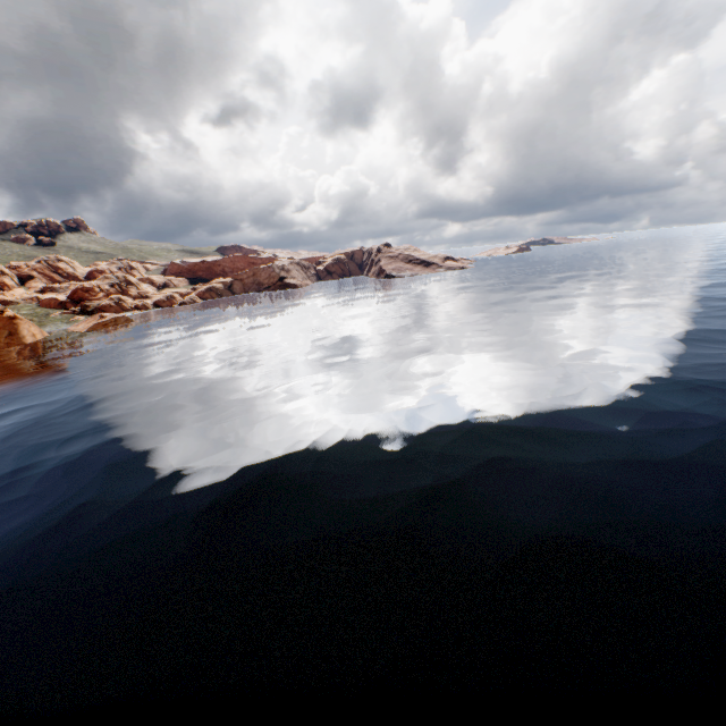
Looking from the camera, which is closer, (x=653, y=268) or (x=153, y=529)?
(x=153, y=529)

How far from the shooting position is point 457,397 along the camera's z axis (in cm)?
2075

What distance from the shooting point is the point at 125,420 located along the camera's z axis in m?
22.7

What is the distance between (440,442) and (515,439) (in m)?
3.24

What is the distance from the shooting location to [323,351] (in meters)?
34.2

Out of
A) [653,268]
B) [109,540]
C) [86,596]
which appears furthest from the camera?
[653,268]

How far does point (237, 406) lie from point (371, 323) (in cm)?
2437

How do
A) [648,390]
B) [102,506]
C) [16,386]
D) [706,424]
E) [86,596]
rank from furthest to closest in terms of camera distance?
1. [16,386]
2. [648,390]
3. [706,424]
4. [102,506]
5. [86,596]

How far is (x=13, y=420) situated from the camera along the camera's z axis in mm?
24797

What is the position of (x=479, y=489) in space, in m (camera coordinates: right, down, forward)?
(4.18, 4.54, 13.04)

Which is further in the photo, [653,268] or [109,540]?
[653,268]

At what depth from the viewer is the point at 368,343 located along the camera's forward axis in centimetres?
3534

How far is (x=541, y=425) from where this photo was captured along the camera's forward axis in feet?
55.2

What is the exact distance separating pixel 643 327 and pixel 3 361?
70652 mm

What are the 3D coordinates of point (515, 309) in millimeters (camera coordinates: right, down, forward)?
(18441, -6513, 43875)

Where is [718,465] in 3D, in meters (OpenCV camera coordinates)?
(12.67, 3.66, 12.94)

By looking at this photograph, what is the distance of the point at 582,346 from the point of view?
27.4 m

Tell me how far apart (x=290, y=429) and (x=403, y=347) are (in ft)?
52.4

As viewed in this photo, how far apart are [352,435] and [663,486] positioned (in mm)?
12053

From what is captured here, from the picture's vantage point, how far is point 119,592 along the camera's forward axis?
34.0 ft

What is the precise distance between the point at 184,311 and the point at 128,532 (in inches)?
2977

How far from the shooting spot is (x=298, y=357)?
32.8m

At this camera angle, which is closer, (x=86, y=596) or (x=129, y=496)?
(x=86, y=596)
